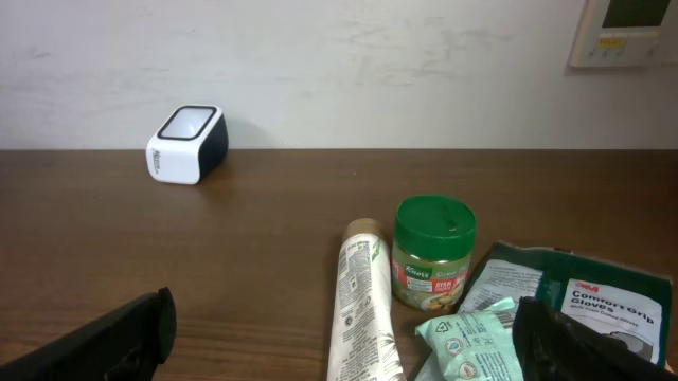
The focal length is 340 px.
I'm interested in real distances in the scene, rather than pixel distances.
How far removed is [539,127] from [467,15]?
0.764ft

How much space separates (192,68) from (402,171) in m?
0.389

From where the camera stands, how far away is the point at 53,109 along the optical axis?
624mm

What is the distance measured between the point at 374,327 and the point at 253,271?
0.546 feet

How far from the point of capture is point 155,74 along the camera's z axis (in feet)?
1.913

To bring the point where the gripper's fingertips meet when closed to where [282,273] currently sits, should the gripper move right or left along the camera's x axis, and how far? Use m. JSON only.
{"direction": "left", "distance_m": 0.055}

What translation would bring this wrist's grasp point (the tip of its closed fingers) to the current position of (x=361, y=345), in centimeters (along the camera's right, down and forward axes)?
(1.7, 7.0, 13.4)

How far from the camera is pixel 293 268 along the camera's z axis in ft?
1.173

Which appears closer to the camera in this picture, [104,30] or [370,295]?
[370,295]

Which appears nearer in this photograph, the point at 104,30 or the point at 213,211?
the point at 213,211

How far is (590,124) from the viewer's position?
1.915ft

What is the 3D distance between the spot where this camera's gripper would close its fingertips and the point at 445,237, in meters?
0.183

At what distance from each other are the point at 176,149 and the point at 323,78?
0.844 ft

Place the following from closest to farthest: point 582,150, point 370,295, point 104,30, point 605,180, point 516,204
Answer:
point 370,295 < point 516,204 < point 605,180 < point 104,30 < point 582,150

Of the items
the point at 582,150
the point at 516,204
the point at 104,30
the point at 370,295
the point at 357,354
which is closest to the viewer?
the point at 357,354

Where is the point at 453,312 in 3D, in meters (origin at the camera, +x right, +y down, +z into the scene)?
(0.103, 0.108, 0.300)

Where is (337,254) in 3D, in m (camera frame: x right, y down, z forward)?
(0.002, 0.071, 0.374)

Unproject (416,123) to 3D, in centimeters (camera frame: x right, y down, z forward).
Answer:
(14.1, -11.5, 60.1)

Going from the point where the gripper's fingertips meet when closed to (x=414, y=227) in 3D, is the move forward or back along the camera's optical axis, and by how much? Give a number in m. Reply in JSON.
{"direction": "forward", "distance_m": 0.175}

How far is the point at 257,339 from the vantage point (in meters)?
0.284

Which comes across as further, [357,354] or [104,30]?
[104,30]

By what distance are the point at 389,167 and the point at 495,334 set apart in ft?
1.158

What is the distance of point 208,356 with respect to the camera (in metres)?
0.271

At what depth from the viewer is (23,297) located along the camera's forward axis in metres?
0.330

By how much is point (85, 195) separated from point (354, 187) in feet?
1.311

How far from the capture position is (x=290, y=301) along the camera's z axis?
318mm

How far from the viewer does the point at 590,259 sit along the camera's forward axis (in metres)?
0.318
